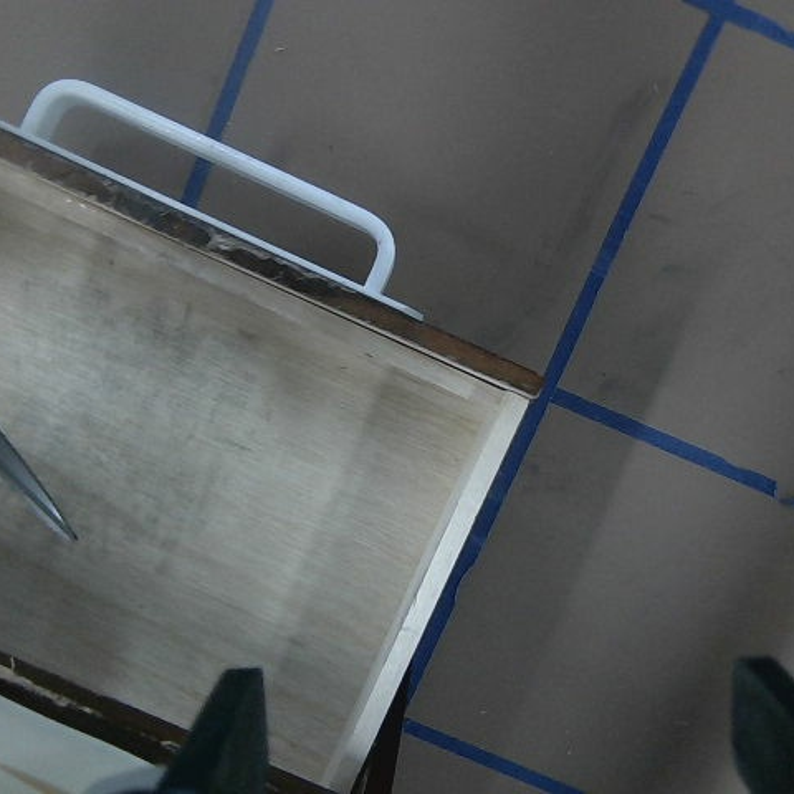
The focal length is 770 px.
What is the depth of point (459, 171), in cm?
45.0
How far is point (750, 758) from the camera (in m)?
0.14
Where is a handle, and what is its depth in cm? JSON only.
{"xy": [60, 95], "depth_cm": 31.9}
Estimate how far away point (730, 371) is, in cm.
45.7
